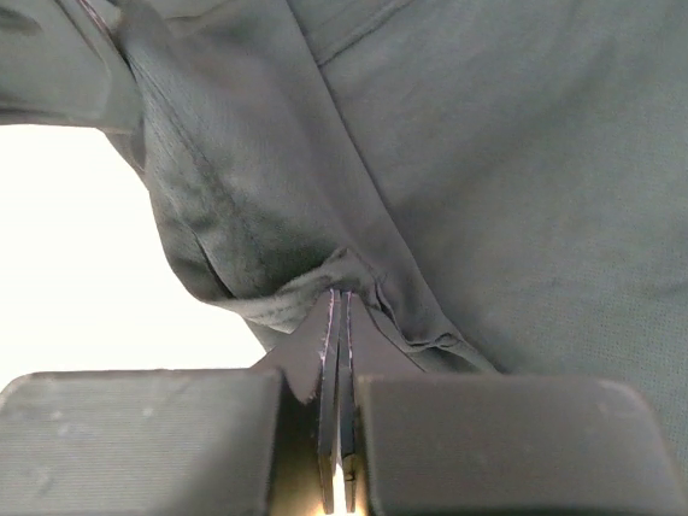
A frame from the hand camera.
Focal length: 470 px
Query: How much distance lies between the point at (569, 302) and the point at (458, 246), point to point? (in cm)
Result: 4.8 cm
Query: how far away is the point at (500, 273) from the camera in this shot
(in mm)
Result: 188 mm
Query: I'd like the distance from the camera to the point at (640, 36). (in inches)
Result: 6.4 in
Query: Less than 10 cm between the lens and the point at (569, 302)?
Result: No
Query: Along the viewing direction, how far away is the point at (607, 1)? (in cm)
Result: 16.4 cm
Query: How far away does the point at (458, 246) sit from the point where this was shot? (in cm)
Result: 19.0 cm
